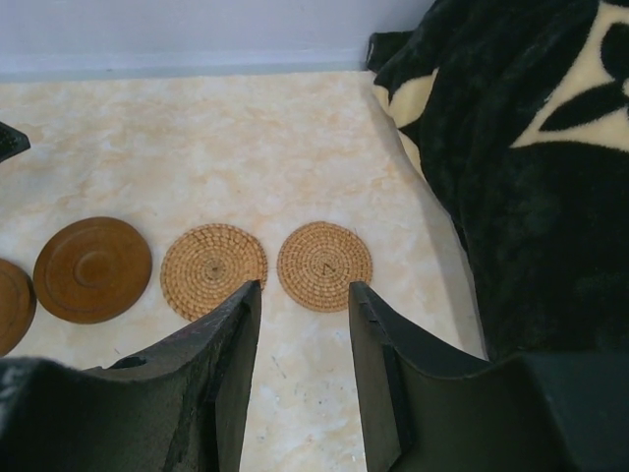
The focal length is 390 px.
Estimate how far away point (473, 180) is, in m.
0.355
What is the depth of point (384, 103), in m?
0.460
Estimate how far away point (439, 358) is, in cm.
7.7
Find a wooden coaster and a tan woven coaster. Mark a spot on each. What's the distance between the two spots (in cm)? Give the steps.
Wooden coaster: pixel (92, 269), depth ~ 37.9 cm
Tan woven coaster: pixel (321, 258), depth ~ 40.5 cm
Gap in the image plane ~ 22.8 cm
Depth gap = 40.5 - 37.9 = 2.6 cm
Total distance = sqrt(gap in the image plane**2 + depth gap**2) = sqrt(22.8**2 + 2.6**2) = 22.9 cm
